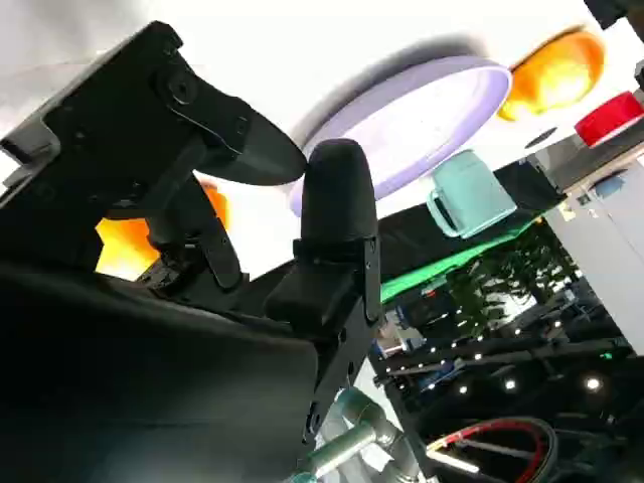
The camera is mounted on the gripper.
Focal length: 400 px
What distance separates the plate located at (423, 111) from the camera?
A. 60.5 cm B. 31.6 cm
B.
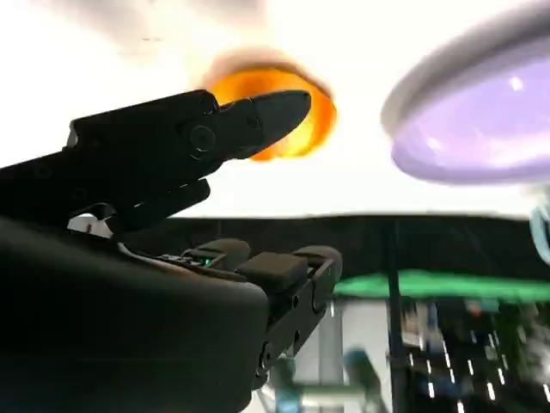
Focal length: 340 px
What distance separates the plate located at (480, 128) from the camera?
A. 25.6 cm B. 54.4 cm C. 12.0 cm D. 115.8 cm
A.
